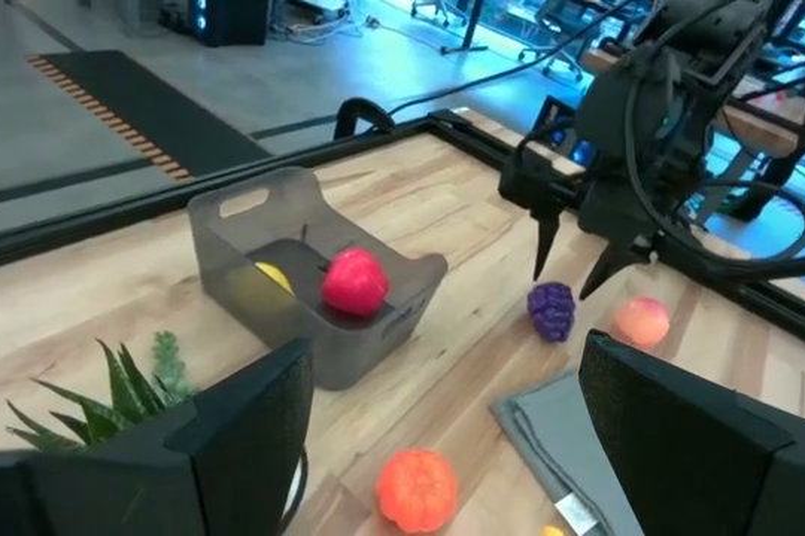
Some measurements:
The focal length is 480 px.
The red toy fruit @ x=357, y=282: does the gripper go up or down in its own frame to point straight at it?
down
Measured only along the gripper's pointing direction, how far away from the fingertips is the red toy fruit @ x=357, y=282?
29.7 centimeters
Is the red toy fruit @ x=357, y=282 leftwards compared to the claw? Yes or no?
yes
